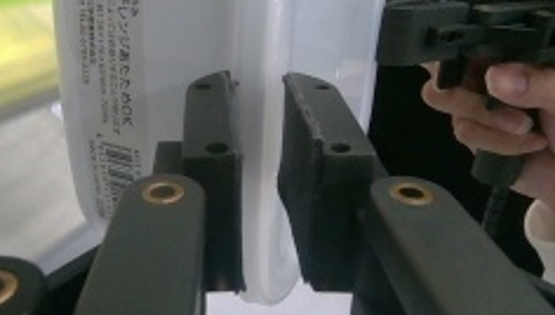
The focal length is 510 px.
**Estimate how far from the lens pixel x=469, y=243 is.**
6.6 cm

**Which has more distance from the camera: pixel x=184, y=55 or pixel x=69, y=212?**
Pixel x=69, y=212

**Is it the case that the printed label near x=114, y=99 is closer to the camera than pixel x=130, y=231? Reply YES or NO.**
NO

